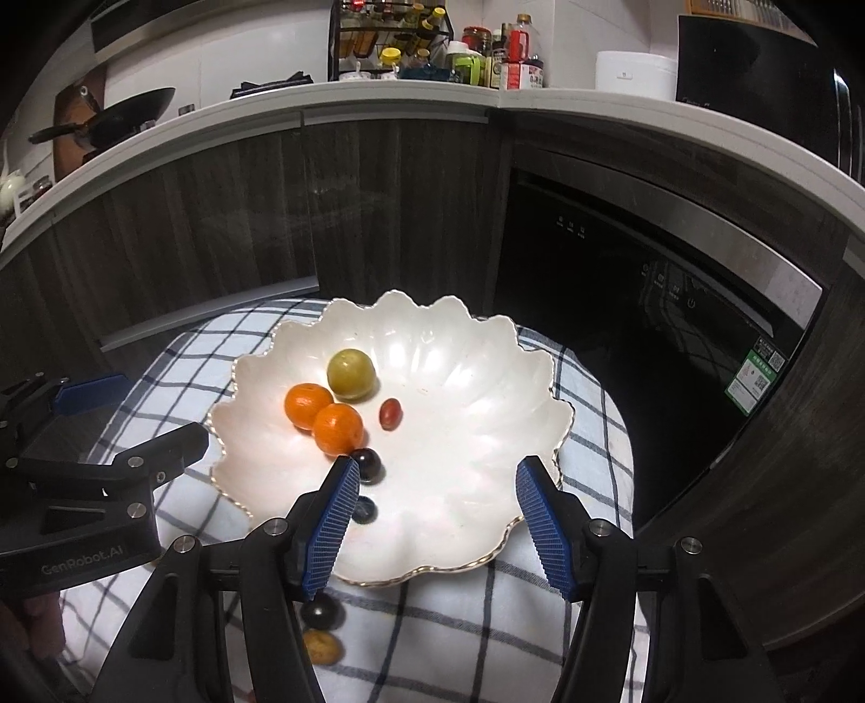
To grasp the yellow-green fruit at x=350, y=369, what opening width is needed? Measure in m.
I'd say 0.046 m.

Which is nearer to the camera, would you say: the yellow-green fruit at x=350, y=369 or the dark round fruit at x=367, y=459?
The dark round fruit, I think.

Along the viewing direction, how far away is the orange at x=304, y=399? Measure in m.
Maybe 0.271 m.

